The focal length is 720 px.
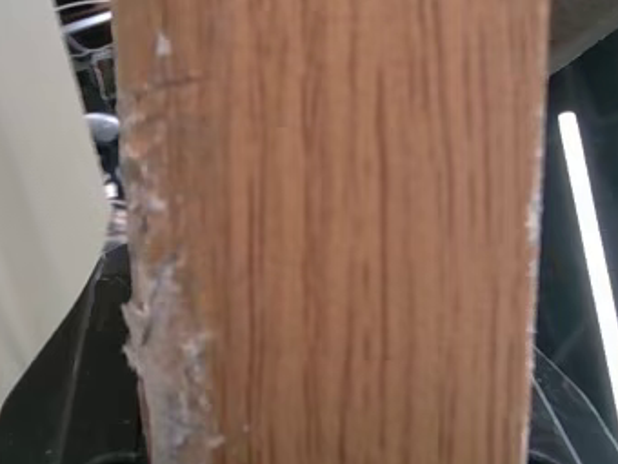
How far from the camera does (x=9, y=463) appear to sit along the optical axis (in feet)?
0.19

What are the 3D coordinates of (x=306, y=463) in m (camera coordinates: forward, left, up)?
(0.054, 0.000, -0.017)

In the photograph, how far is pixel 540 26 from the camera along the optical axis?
0.182 ft

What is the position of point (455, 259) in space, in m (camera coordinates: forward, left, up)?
(0.055, -0.011, -0.002)

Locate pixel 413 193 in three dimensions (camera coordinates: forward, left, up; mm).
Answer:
(54, -7, 3)

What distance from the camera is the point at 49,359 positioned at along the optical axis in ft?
0.22

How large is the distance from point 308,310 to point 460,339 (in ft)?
0.04

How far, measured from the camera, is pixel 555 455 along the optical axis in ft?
0.22

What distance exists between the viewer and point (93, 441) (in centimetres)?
6.0

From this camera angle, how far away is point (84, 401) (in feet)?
0.21

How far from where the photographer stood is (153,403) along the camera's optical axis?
2.16 inches

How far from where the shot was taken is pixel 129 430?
61 millimetres

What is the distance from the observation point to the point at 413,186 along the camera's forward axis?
5.4 cm
